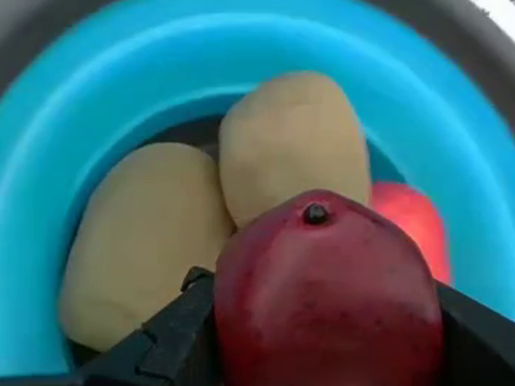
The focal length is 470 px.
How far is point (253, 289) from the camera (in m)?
0.078
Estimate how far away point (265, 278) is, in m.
0.078
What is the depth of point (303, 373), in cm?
7.7
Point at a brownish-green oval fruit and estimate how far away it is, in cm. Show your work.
Location: (155, 229)
Edges: (59, 300), (217, 174)
Span in pixels = sqrt((217 - 59)^2 + (300 - 174)^2) = 202 px
Physical span: about 6.0 cm
Distance = focal length * physical span / span in pixels = 470 * 6.0 / 202 = 14.0 cm
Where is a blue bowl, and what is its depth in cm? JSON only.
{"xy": [155, 63], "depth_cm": 14.6}
